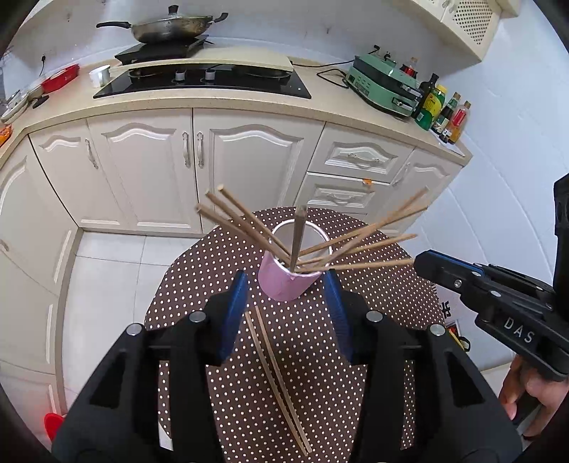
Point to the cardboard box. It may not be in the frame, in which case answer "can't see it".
can't see it

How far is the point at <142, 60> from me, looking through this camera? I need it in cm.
44.8

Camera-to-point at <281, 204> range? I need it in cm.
92.3

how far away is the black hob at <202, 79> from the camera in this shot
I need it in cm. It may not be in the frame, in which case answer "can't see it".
54.8

